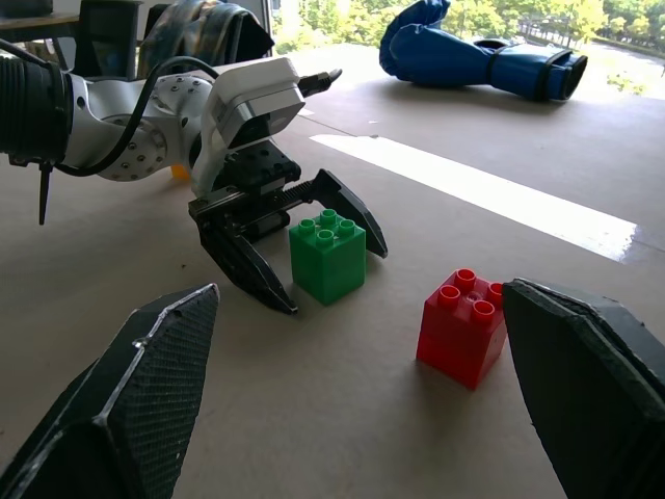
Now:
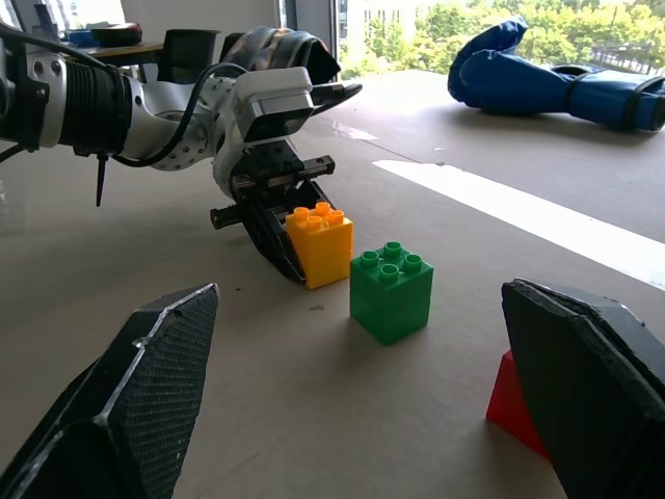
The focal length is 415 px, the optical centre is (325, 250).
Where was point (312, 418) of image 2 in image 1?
[261, 375]
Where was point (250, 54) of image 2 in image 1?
[178, 28]
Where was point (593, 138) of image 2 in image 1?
[512, 108]
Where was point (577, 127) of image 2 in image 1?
[498, 98]
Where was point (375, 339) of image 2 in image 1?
[317, 301]
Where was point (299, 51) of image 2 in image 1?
[230, 25]
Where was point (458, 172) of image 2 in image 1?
[391, 143]
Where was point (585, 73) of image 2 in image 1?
[503, 46]
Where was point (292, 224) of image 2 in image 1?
moved
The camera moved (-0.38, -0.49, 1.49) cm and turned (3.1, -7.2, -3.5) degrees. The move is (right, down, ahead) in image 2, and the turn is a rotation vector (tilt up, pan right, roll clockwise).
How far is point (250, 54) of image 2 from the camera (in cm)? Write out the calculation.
Same point in image 1: (178, 28)
Lens distortion: small
Corrected for the turn = (178, 28) rotated by (-3.1, 7.2, 3.5) degrees = (250, 56)
Shift in y = 56 - 54 = 2 px, too small to triangulate
Depth by eye: about 110.4 cm
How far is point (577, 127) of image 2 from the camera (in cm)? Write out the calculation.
Same point in image 1: (498, 98)
Lens distortion: small
Corrected for the turn = (498, 98) rotated by (-3.1, 7.2, 3.5) degrees = (568, 127)
Shift in x = 568 - 577 = -9 px, too small to triangulate
Depth by eye: about 51.0 cm
